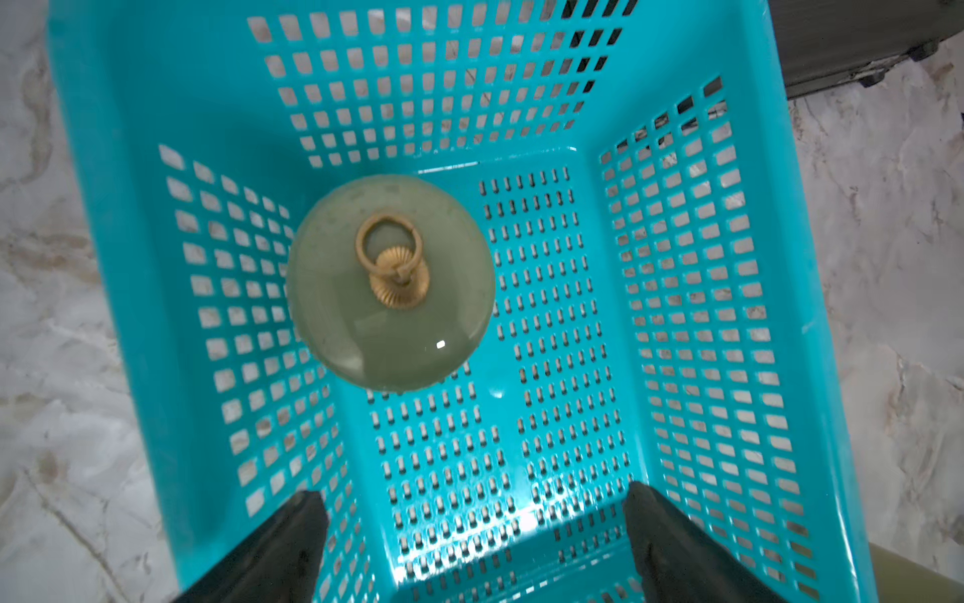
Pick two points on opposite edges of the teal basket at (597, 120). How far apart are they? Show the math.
Real span ≈ 25.7 cm
Edge pixels: (110, 301), (822, 301)
Span in the image = 822 - 110 = 712 px
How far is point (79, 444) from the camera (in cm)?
17.9
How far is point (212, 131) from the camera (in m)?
0.13
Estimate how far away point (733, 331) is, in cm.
18.0
